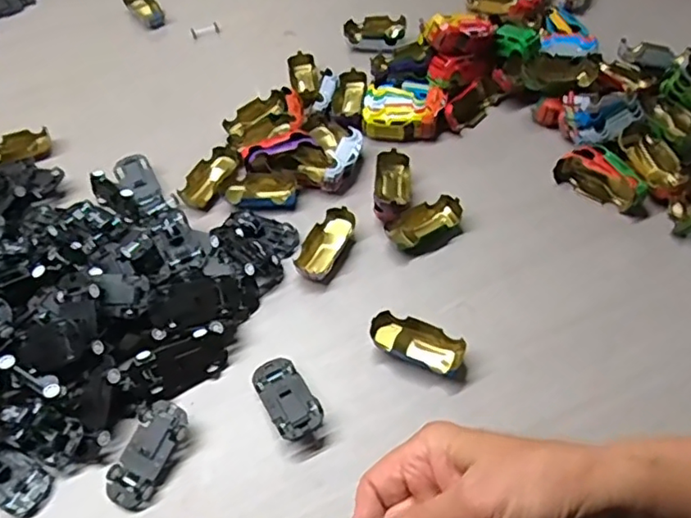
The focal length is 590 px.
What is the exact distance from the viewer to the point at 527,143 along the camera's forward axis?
0.533 metres

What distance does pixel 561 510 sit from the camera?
260 mm

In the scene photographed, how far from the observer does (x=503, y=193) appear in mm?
501

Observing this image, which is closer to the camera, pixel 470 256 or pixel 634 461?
pixel 634 461

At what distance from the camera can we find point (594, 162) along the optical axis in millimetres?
473

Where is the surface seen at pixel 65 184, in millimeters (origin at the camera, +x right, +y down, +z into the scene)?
(-255, -68, 537)

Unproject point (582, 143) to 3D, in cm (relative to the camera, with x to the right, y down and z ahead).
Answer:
(20.1, -9.8, 50.0)

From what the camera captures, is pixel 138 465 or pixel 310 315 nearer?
pixel 138 465

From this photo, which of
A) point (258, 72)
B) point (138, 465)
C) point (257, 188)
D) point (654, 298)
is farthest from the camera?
point (258, 72)

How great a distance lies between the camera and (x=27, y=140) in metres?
0.567

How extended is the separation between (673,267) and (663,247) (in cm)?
1.8

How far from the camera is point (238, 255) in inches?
17.79

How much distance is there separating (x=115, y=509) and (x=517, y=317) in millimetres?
295

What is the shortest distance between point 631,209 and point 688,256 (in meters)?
0.055

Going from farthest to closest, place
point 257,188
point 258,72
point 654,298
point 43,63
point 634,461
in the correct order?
point 43,63 > point 258,72 > point 257,188 > point 654,298 > point 634,461

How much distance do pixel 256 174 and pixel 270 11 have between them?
27.4cm

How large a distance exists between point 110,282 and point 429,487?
253 mm

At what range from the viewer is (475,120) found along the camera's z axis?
1.807 feet

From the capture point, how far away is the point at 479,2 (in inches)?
25.48

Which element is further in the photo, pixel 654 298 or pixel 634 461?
pixel 654 298

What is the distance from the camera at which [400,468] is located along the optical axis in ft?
0.990

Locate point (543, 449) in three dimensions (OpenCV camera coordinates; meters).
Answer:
(0.093, 0.090, 0.278)

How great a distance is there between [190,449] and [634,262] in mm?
348
